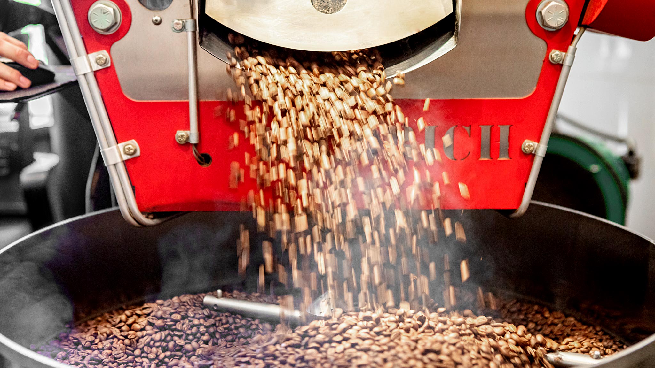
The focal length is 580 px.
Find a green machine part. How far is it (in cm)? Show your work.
Pixel: (584, 177)
Endpoints: (546, 156), (627, 201)
Apparent size = √((627 - 546)² + (201 - 156)²) = 93 px
Real size ≈ 14.0 cm
Depth = focal length · real size / apparent size = 580 · 14.0 / 93 = 87.3 cm
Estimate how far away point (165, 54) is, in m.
0.459
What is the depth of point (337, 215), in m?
0.475
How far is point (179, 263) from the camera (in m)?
0.692
